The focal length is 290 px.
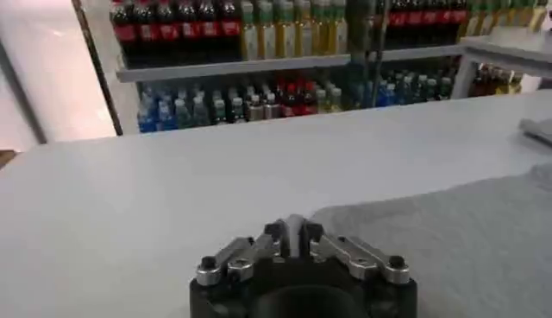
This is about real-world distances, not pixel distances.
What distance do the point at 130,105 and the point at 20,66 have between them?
2.892 feet

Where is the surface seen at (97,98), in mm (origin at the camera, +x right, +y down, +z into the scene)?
(-1058, -374, 1662)

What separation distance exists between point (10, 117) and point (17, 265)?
6.522 ft

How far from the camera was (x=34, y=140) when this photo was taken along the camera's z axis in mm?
1603

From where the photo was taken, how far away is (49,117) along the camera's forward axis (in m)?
1.652

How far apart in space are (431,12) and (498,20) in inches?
8.61

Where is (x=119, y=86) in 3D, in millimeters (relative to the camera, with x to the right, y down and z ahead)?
(-588, -283, 1057)

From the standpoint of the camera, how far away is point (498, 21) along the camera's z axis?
3.168 feet

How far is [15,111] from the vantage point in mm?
1599

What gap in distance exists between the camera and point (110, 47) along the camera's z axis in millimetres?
978

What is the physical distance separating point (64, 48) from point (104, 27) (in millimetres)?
773

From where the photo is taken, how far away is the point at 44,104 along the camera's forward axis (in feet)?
5.279

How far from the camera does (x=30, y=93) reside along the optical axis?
155.6 centimetres

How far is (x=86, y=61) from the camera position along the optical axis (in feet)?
5.040

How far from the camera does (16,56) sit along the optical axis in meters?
1.450

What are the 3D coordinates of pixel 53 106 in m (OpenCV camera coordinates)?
(-1.288, -0.322, 1.629)

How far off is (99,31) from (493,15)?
1320mm

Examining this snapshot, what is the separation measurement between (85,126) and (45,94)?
0.836 feet
